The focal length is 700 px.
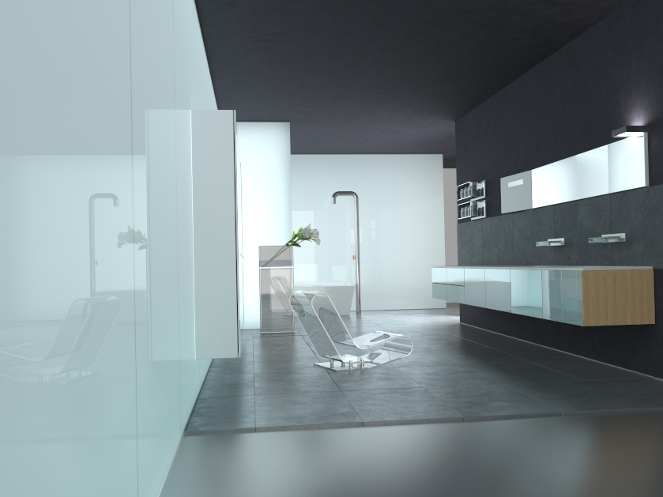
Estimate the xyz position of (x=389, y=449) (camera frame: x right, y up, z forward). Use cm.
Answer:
(37, -129, 450)

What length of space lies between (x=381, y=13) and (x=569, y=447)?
15.9 feet

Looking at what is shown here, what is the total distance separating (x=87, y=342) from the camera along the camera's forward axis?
215 centimetres

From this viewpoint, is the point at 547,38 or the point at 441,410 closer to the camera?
the point at 441,410

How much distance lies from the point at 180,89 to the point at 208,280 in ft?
5.71

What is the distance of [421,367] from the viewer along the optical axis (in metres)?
7.80

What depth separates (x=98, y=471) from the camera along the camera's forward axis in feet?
7.45

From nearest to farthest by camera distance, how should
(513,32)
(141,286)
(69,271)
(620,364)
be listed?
(69,271) → (141,286) → (620,364) → (513,32)

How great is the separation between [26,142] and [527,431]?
4.15 metres

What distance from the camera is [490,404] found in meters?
5.69

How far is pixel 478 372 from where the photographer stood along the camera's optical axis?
24.0 ft

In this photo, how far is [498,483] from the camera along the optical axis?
3.75 m

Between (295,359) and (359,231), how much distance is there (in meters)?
8.51

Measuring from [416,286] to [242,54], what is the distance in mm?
9438

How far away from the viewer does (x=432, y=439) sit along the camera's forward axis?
4.71 metres

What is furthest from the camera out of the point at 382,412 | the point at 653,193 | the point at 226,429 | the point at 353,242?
the point at 353,242

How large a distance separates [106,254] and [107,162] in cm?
33

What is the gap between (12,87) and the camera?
1.51 metres

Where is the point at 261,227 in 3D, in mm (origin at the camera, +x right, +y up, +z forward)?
(-1263, 388, 12744)

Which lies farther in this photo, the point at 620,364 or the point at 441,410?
the point at 620,364

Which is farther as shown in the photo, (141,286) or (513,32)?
(513,32)

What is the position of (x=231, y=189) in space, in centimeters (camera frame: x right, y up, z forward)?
(-89, 53, 627)

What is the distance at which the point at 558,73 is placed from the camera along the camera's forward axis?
28.8 ft
